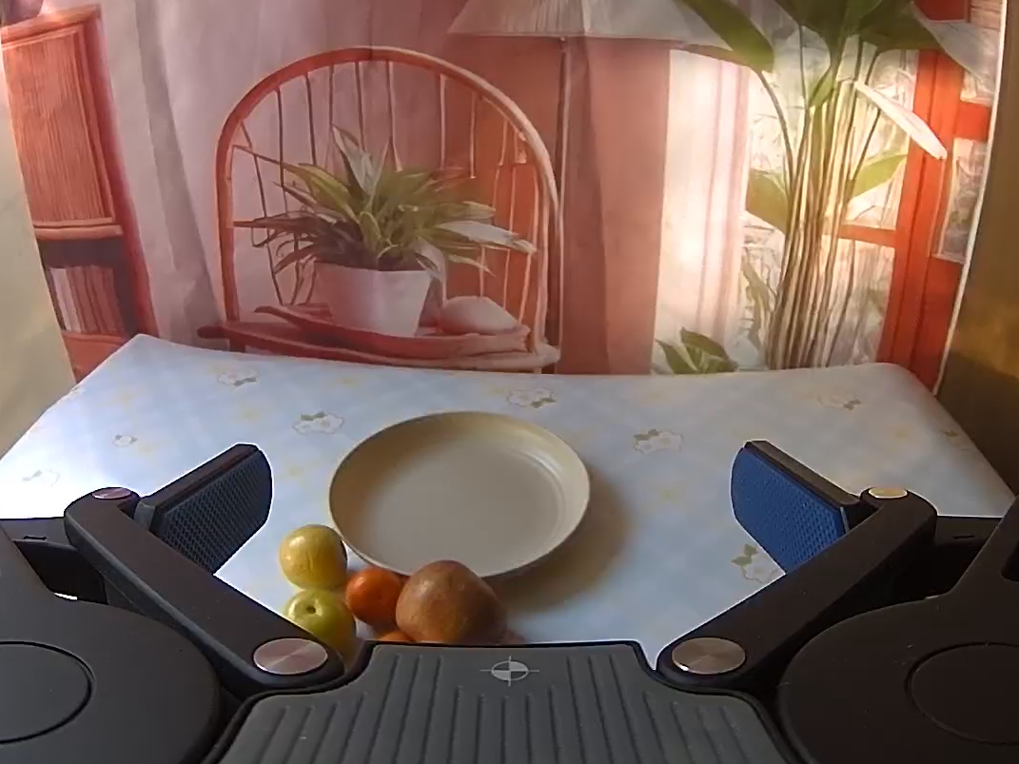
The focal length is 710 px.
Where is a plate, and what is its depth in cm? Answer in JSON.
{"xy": [483, 490], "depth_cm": 54.4}
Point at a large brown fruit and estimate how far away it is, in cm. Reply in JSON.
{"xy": [440, 606], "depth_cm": 37.2}
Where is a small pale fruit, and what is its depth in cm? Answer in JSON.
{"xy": [314, 558], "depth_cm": 43.2}
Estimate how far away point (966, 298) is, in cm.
73.8
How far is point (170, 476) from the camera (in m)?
0.560
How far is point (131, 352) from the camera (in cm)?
76.4
